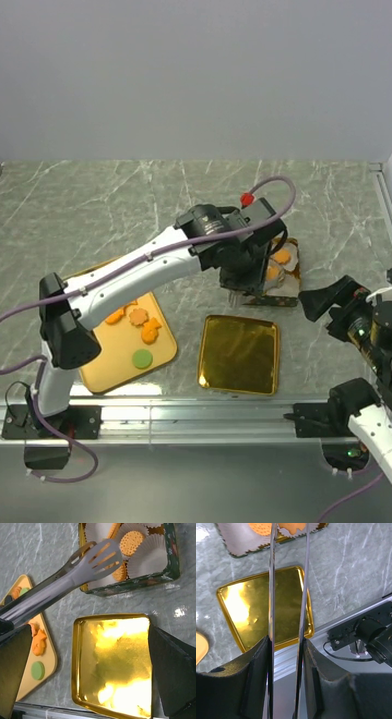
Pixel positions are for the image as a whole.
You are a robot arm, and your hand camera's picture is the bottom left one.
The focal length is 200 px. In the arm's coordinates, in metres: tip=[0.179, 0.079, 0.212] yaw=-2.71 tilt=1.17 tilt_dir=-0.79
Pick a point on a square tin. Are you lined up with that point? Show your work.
Square tin: at (138, 582)
Going straight down, the gripper lands at: (181, 635)
Error right in the image ≈ -0.046 m
Error up in the image ≈ 0.082 m
Image right, in the arm's axes = (cos(yaw), sin(yaw)) = (cos(-2.71), sin(-2.71)) = (-0.908, -0.418)
Image up, in the arm's axes = (-sin(yaw), cos(yaw)) = (0.418, -0.908)
Move = error right * image right + error up * image up = -0.046 * (-0.908, -0.418) + 0.082 * (0.418, -0.908) = (0.076, -0.055) m
New position = tip + move = (0.179, 0.079) + (0.076, -0.055) = (0.255, 0.024) m
Distance to move = sqrt(0.076^2 + (-0.055)^2) = 0.094 m
Lined up (within 0.02 m)? 0.094 >= 0.02, so no
